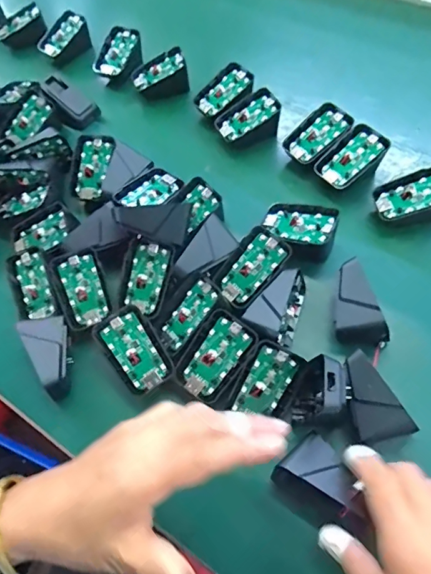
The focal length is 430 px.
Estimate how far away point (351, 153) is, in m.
0.429
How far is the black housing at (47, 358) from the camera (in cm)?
36.3
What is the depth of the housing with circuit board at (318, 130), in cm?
47.1
